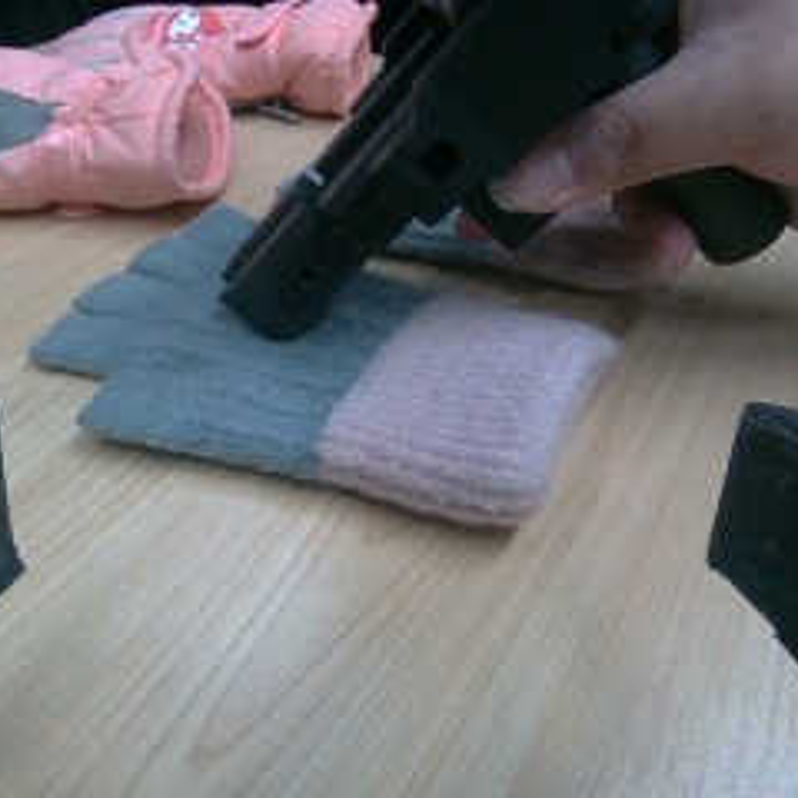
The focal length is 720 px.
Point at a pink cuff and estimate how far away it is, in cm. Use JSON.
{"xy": [467, 410], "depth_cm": 17.0}
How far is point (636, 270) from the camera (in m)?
0.23
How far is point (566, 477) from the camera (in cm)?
17.8
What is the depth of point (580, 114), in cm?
17.1
